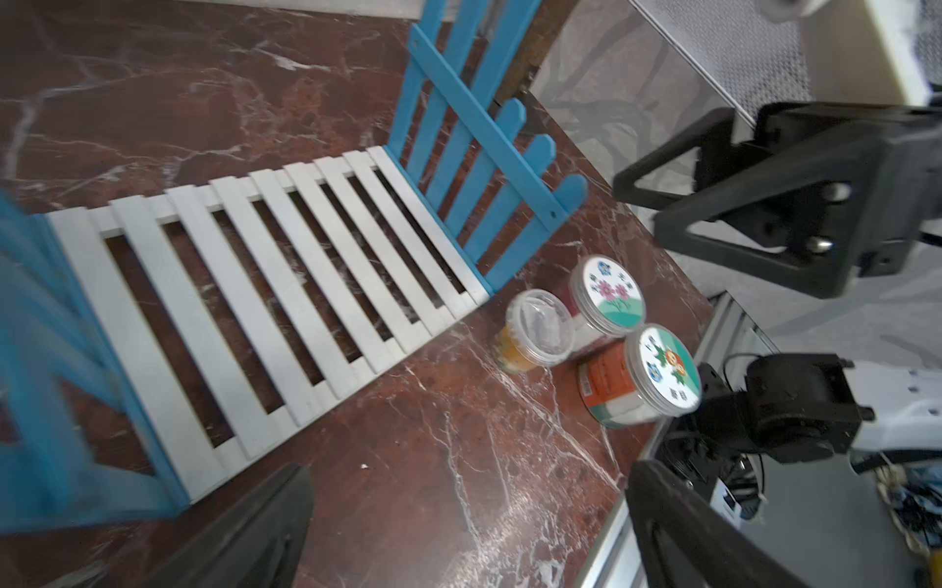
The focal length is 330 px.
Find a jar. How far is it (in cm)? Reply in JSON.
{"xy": [639, 382], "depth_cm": 30.9}
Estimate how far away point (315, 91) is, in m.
0.410
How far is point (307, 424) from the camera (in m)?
0.238
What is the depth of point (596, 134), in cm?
67.1
